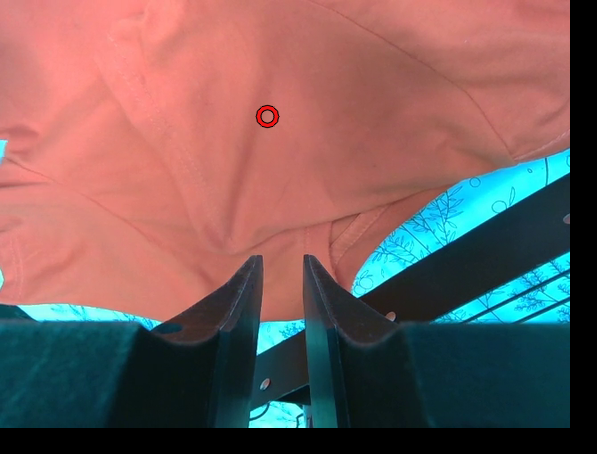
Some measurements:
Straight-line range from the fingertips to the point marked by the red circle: 4 inches.
